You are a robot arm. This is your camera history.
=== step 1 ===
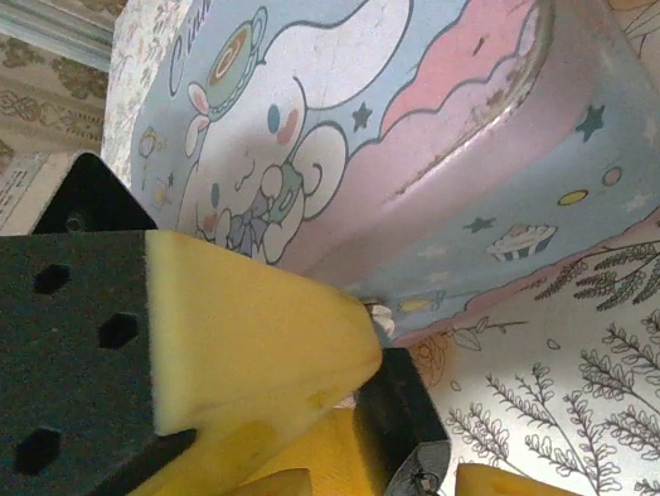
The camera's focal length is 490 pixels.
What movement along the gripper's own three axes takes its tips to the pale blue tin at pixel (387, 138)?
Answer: right: 0.0 in; up: 2.4 in; forward: 0.8 in
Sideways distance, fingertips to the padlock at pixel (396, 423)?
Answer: right: 0.1 in
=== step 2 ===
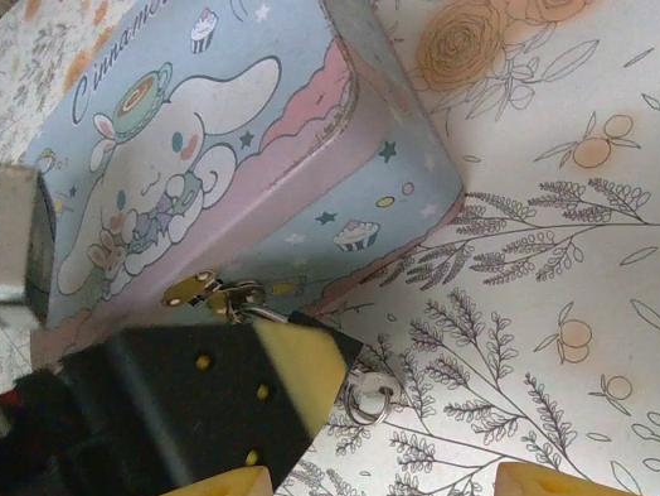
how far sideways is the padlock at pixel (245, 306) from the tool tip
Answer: left: 1.7 in
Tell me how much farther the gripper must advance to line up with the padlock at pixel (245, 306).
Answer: about 3.0 in
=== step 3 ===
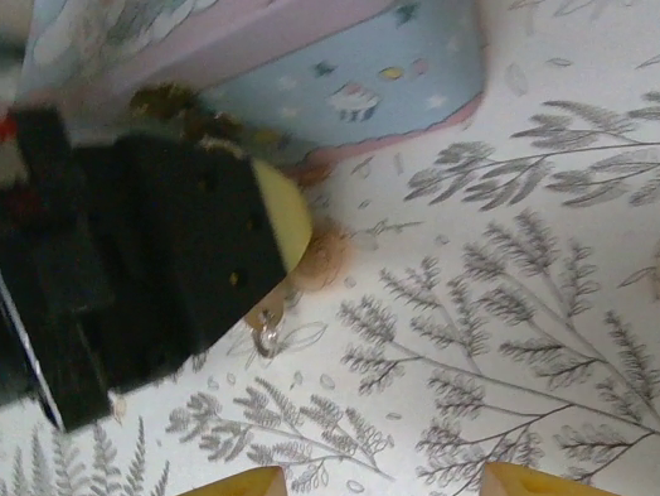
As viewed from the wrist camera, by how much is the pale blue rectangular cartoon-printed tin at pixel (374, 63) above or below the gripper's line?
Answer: up: 2.9 in
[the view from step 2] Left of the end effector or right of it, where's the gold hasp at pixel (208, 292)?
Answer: left
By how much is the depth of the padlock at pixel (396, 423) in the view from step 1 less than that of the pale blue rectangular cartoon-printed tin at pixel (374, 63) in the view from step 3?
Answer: 1.9 in
